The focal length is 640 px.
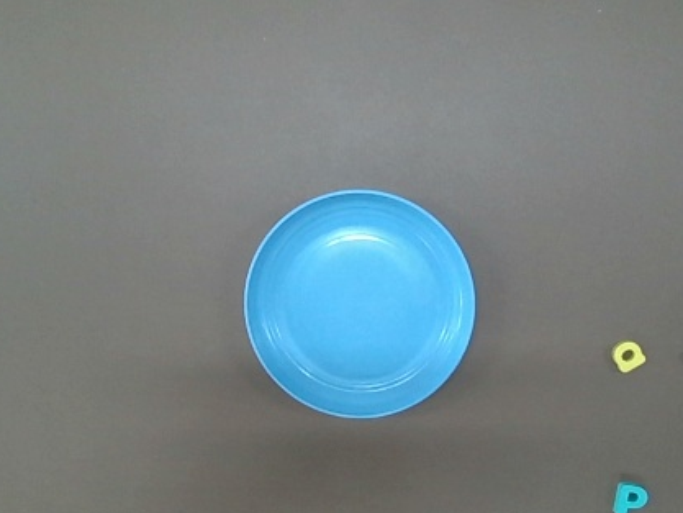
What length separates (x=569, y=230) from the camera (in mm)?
555

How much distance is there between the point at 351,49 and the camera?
0.557m

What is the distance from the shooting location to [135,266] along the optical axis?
576 mm

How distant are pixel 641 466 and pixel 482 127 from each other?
0.338m

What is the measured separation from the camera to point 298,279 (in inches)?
22.16

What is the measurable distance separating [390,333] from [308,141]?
183 mm

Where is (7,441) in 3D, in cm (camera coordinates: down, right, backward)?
(17.5, -31.6, -59.1)

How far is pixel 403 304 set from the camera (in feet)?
1.835

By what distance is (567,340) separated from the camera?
0.560m

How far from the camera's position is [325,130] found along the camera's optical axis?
0.561 metres

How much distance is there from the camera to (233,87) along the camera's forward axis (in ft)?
1.848

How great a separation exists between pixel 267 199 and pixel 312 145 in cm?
6.1

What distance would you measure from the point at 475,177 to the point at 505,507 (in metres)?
0.301

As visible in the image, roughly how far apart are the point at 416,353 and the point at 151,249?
255 mm

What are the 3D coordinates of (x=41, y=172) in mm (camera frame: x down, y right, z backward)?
(-75, -269, -575)

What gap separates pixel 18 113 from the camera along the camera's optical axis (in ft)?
1.882

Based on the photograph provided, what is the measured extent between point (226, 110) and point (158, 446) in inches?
12.32

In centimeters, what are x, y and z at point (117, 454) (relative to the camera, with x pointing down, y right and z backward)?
(18.6, -21.0, -58.6)
